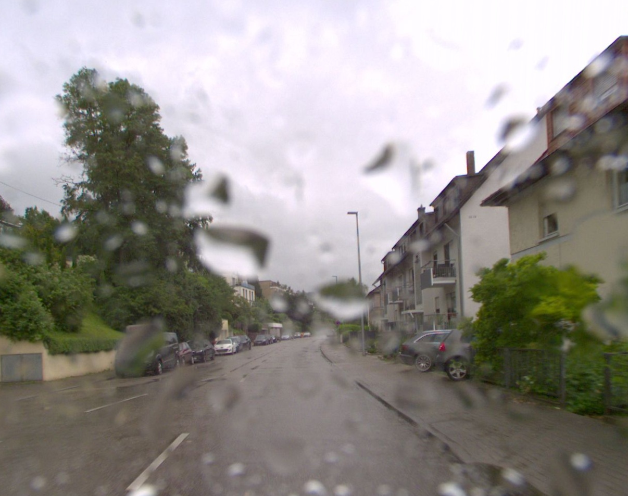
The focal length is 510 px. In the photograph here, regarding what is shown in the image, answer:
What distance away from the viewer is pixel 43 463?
5.88m

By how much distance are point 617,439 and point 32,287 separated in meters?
23.7

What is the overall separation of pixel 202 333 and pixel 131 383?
1177 inches

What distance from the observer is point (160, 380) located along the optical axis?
20036 millimetres

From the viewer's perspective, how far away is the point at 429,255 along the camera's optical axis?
3339 cm

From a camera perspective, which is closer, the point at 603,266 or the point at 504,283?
the point at 504,283

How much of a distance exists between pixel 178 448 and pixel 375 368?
16.0 m

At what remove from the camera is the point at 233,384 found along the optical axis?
16548mm

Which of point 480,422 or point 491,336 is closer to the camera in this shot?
point 480,422

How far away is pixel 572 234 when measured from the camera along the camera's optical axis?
52.2ft

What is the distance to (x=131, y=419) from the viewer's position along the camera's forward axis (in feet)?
31.2

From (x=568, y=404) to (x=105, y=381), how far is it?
1822 cm

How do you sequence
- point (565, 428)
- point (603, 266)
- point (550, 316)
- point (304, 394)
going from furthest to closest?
point (603, 266)
point (304, 394)
point (550, 316)
point (565, 428)

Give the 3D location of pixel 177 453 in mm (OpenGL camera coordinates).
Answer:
(-1875, -2746, -6421)

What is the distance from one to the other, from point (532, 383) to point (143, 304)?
90.4 feet

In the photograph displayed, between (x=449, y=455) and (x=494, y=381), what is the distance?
5.57 m

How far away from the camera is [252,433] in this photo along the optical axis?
25.6ft

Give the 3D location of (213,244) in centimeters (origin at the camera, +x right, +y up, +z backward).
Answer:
(-1522, 31, -7548)

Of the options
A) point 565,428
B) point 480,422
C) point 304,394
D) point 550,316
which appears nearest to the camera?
point 565,428

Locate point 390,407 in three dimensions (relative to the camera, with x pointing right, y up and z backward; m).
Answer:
(1.57, -3.30, -10.32)

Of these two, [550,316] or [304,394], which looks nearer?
[550,316]

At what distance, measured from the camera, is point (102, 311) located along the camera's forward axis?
34513 mm

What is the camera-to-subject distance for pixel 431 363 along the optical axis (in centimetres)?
1684
